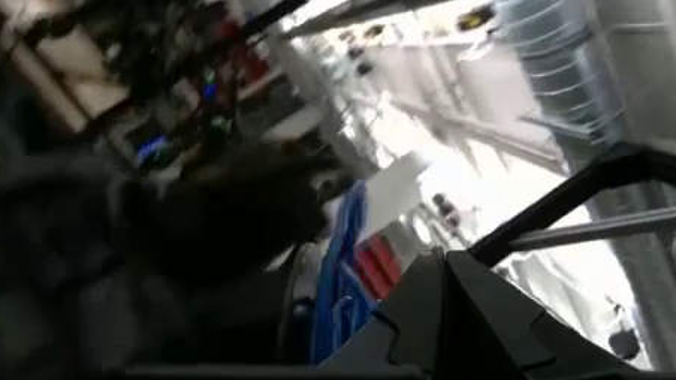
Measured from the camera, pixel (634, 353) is 3.48m away.
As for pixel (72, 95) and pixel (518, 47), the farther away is pixel (518, 47).
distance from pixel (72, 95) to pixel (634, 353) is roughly 3.97m
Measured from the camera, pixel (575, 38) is 2.35m away.
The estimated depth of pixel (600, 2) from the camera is 2.33m.
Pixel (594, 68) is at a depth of 2.41m.
